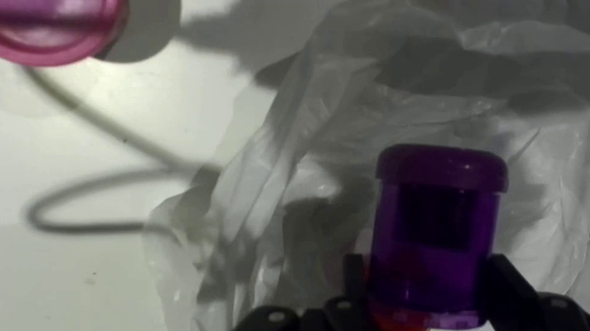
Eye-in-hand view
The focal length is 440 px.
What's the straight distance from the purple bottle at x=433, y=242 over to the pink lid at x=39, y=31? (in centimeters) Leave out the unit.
13.7
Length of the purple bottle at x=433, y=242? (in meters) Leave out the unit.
0.058
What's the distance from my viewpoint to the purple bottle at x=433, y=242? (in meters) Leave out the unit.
0.144
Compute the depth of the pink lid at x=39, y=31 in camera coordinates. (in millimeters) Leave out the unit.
134
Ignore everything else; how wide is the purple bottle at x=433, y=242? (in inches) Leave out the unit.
1.6
